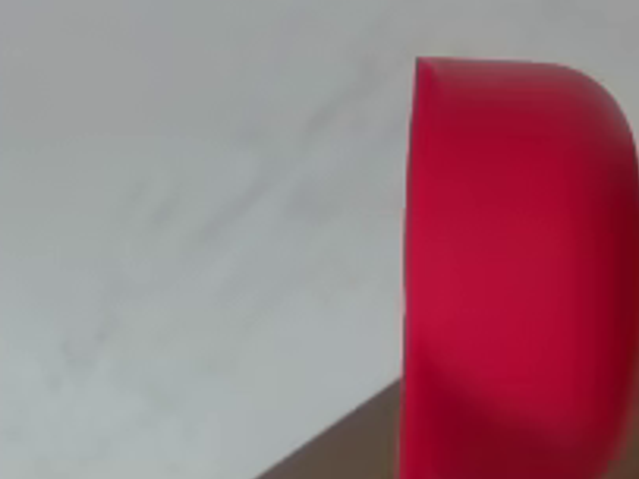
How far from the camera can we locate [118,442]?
0.67 m

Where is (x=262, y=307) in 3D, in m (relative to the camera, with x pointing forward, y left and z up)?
(0.567, 0.030, -0.038)

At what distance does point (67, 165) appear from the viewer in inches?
20.85

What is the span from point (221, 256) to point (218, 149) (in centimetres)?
6.7

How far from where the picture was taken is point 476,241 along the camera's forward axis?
0.339 feet

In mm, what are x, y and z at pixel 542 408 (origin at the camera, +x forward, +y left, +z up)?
(103, -23, -17)

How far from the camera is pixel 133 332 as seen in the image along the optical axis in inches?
23.53

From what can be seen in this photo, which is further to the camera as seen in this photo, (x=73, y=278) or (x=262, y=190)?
(x=73, y=278)

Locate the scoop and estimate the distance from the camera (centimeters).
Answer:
(520,272), 10.3 centimeters

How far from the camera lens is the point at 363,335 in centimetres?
56.8

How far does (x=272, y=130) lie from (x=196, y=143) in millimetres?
39

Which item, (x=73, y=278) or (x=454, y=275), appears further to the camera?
(x=73, y=278)

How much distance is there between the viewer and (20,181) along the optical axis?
54.3cm

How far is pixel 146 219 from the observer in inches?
21.37

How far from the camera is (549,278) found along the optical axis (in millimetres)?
103

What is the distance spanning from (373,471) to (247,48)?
233 mm

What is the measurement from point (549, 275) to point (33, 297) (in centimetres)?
52.5
